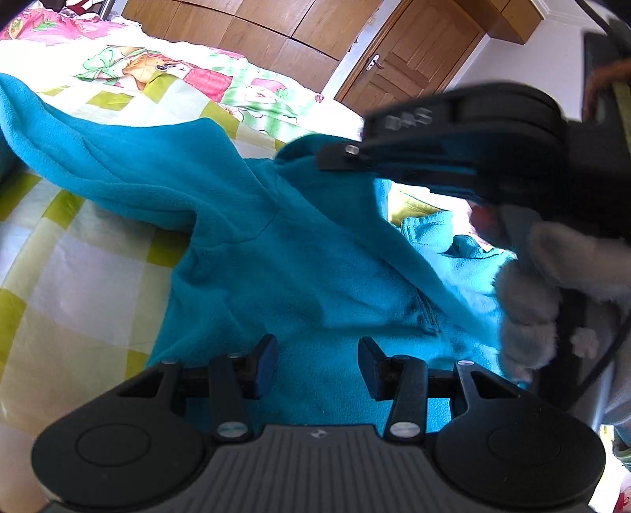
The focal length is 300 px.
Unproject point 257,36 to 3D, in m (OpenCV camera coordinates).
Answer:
(-0.399, -1.564, 1.439)

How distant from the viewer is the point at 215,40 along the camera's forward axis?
139.3 cm

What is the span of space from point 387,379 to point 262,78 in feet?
2.228

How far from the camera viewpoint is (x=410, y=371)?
0.089m

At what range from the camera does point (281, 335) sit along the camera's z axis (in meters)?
0.151

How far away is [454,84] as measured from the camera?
2.310m

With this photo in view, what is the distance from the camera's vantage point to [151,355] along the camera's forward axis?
116 millimetres

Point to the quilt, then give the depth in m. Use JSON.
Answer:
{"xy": [79, 276], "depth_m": 0.113}

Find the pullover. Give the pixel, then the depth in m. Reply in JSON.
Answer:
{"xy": [276, 257], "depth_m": 0.184}

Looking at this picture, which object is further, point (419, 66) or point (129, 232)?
point (419, 66)

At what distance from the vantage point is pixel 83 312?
0.105 m

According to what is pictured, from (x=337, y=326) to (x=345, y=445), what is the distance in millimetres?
115

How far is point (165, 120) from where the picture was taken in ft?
0.848

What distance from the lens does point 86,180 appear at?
12.0cm

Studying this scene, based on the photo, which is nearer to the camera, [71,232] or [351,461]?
[351,461]

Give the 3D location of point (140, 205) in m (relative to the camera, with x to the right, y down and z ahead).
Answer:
(-0.094, -0.037, 0.133)

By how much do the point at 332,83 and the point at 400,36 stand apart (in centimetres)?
81.3

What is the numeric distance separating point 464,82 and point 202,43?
240.2 cm

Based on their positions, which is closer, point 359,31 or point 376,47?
point 359,31
